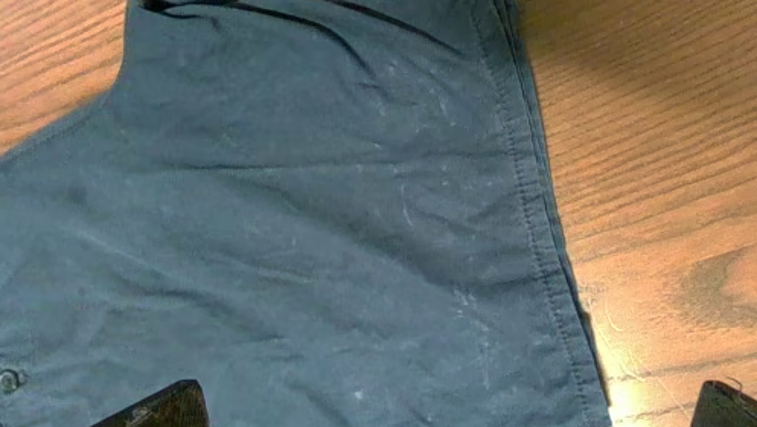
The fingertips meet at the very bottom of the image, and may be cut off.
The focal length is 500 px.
<question>How far forward of the tool tip is the navy garment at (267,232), along the tool axis?</question>
<answer>21.1 centimeters.</answer>
<question>Does the navy garment lie on the left-hand or right-hand side of the gripper?</question>
<answer>Left.</answer>
<question>Determine if the button is positioned left of the end effector.</question>
<answer>Yes.</answer>
<question>Can you tell how far the button is from the camera?</question>
<answer>36.4 centimeters.</answer>
